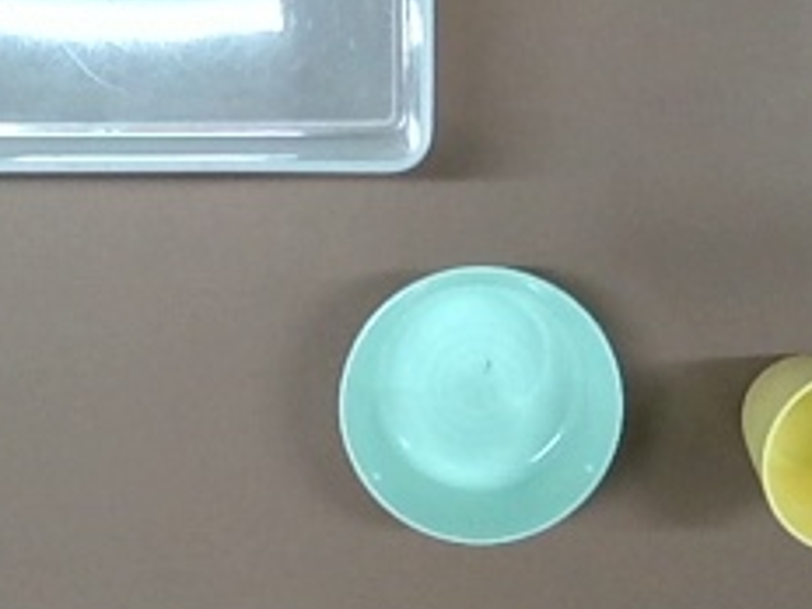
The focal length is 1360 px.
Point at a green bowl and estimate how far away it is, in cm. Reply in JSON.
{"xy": [484, 404], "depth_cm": 61.8}
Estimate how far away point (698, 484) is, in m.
0.62
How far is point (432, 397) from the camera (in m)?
0.62
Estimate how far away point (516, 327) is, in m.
0.61
